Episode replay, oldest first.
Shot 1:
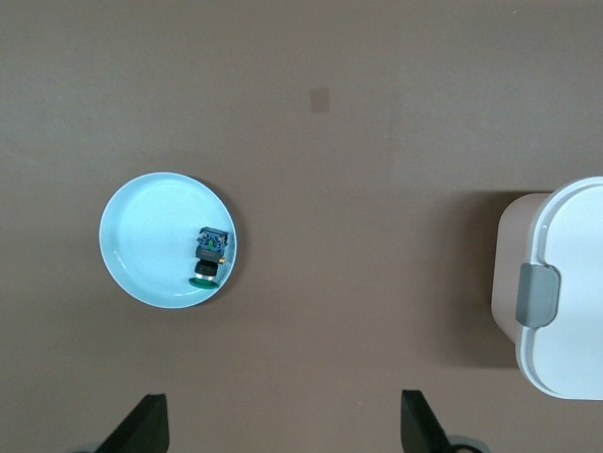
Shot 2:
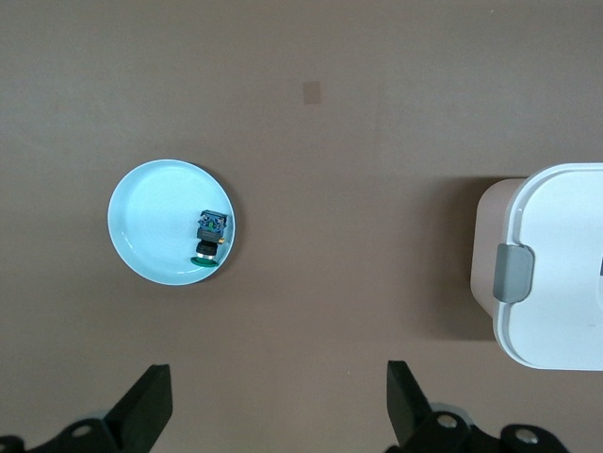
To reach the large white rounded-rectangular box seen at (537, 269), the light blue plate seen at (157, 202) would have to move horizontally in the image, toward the right.
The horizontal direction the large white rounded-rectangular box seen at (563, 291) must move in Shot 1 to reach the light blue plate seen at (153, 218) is left.
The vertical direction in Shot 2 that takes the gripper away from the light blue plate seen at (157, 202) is down.
